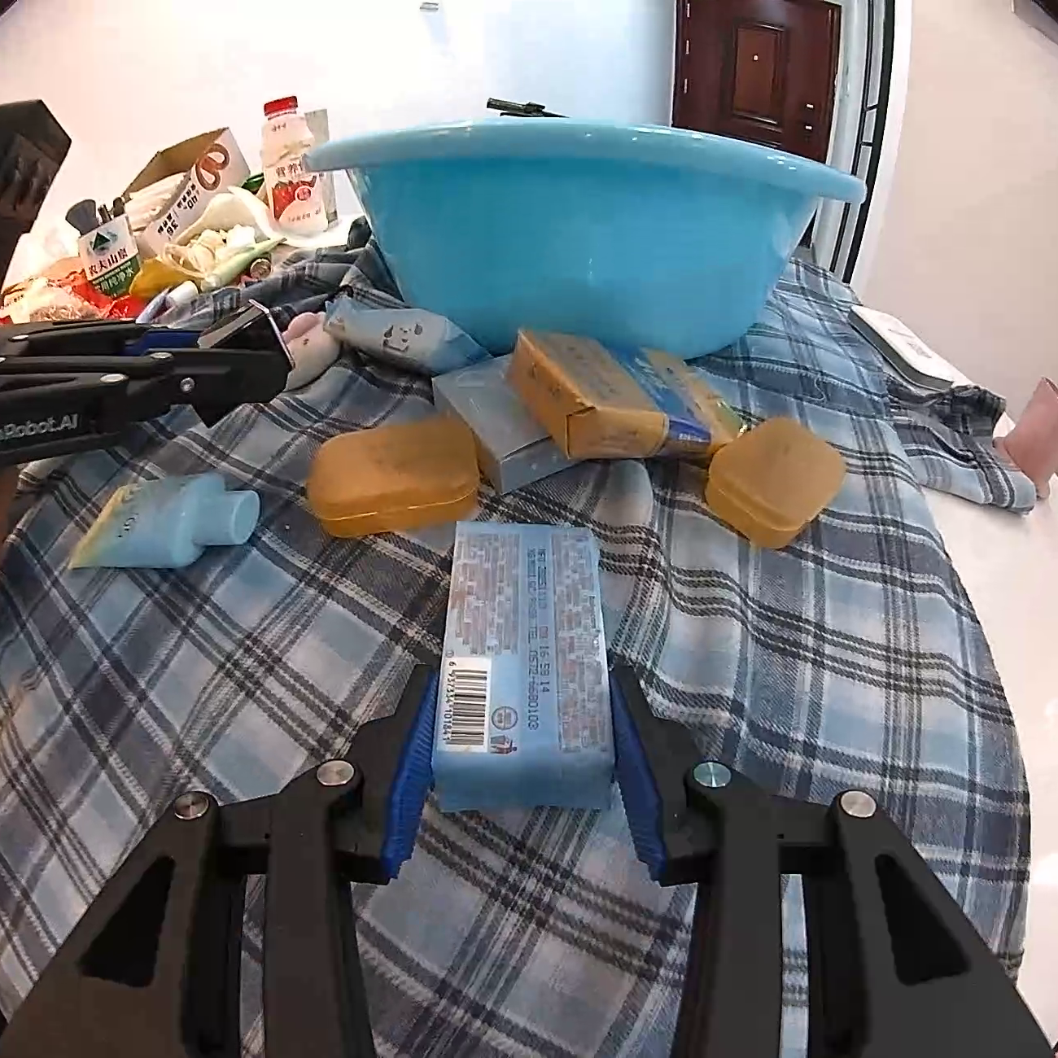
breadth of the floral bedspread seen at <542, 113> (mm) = no floral bedspread visible
pixel of the brown carton = <605, 399>
the blue tube depth estimate (mm) = 154
the pale blue wrapped pack seen at <528, 652> breadth (mm) = 39
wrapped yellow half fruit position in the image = no wrapped yellow half fruit in this image
